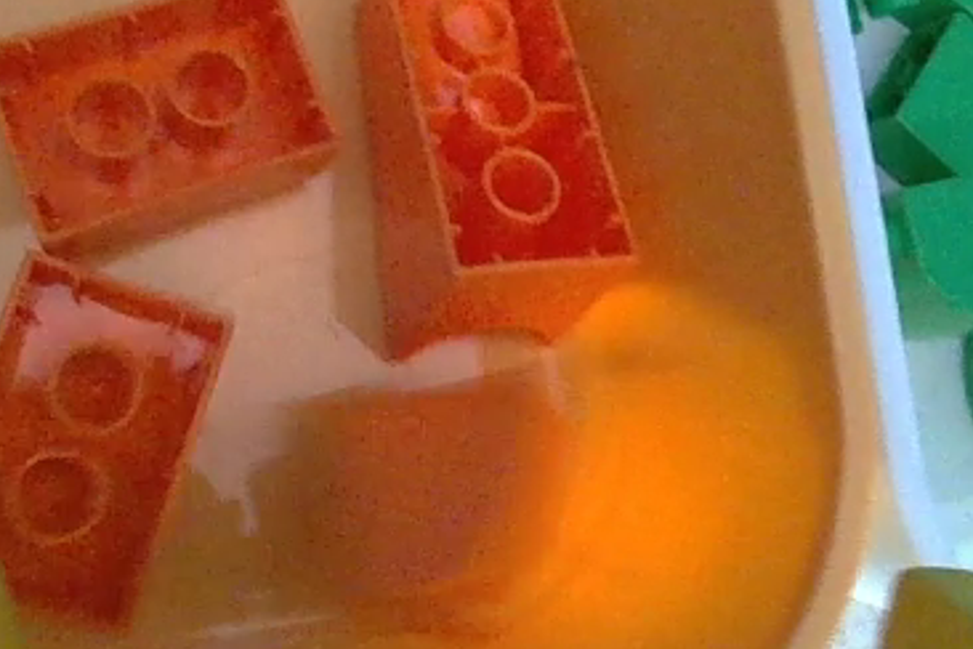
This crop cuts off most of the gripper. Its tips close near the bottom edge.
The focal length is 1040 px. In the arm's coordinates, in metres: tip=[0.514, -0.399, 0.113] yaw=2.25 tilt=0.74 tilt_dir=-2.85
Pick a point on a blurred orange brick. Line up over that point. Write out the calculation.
Blurred orange brick: at (432, 493)
Spot straight below the gripper: (275, 536)
Offset right in the image ≈ 0.025 m
Offset up in the image ≈ 0.007 m
Image right, in the arm's axes = (cos(yaw), sin(yaw)) = (cos(2.25), sin(2.25)) = (-0.628, 0.778)
Image up, in the arm's axes = (-sin(yaw), cos(yaw)) = (-0.778, -0.628)
Move = offset right * image right + offset up * image up = 0.025 * (-0.628, 0.778) + 0.007 * (-0.778, -0.628) = (-0.021, 0.015) m
New position = tip + move = (0.514, -0.399) + (-0.021, 0.015) = (0.493, -0.384) m
Length of the move = sqrt((-0.021)^2 + 0.015^2) = 0.026 m
Lined up already (within 0.02 m)? 0.026 >= 0.02, so no
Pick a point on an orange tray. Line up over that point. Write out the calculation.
Orange tray: at (790, 240)
Spot straight below the gripper: (275, 536)
Offset right in the image ≈ 0.063 m
Offset up in the image ≈ 0.044 m
Image right, in the arm's axes = (cos(yaw), sin(yaw)) = (cos(2.25), sin(2.25)) = (-0.628, 0.778)
Image up, in the arm's axes = (-sin(yaw), cos(yaw)) = (-0.778, -0.628)
Move = offset right * image right + offset up * image up = 0.063 * (-0.628, 0.778) + 0.044 * (-0.778, -0.628) = (-0.074, 0.021) m
New position = tip + move = (0.514, -0.399) + (-0.074, 0.021) = (0.440, -0.378) m
Length of the move = sqrt((-0.074)^2 + 0.021^2) = 0.077 m
Lined up already (within 0.02 m)? 0.077 >= 0.02, so no
